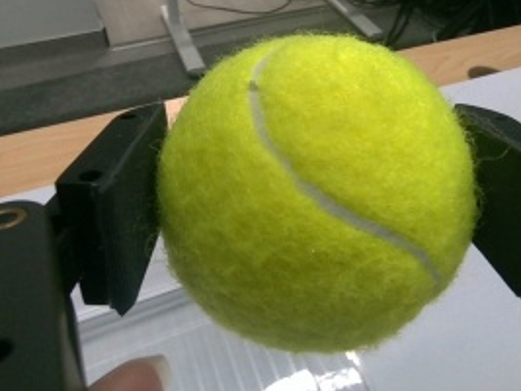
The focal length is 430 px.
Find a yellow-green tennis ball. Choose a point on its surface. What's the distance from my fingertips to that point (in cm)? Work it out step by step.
Where the fingertips would meet: at (299, 151), depth ≈ 10.8 cm
Yellow-green tennis ball: at (317, 196), depth ≈ 7.4 cm
Ahead = object depth − fingertip depth = 7.4 − 10.8 = -3.4 cm
Right of the fingertips ≈ 0.2 cm
Down from the fingertips ≈ 0.9 cm
Total distance = √(ahead² + right² + down²) = √((-3.4)² + 0.2² + 0.9²) = 3.5 cm
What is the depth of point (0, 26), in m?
1.523
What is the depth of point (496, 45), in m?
0.554
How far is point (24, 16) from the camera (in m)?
1.531
